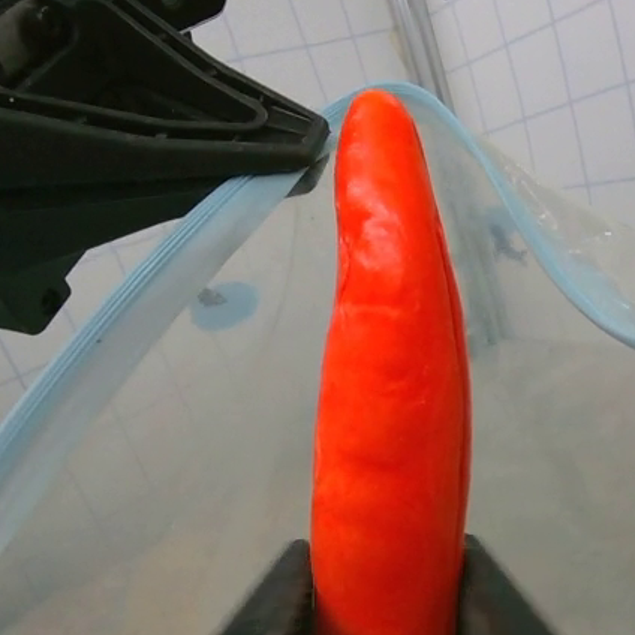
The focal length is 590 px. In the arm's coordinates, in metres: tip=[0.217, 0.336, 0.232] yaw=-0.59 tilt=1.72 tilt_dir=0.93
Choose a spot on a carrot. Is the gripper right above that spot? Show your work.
Carrot: pixel (388, 370)
Where the gripper would land: below the picture
Error right in the picture ≈ 0.013 m
Error up in the picture ≈ -0.011 m, after correcting for the viewing angle (in raw pixels, the point is above the landing spot)
Picture right, in the arm's axes = (cos(yaw), sin(yaw)) = (cos(-0.59), sin(-0.59)) = (0.831, -0.556)
Picture up, in the arm's axes = (-sin(yaw), cos(yaw)) = (0.556, 0.831)
Move = error right × picture right + error up × picture up = 0.013 × (0.831, -0.556) + (-0.011) × (0.556, 0.831) = (0.005, -0.016) m
New position = tip + move = (0.217, 0.336) + (0.005, -0.016) = (0.222, 0.320) m
Distance to move = √(0.005² + (-0.016)²) = 0.017 m
Lined up (within 0.02 m)? 0.017 < 0.02, so yes
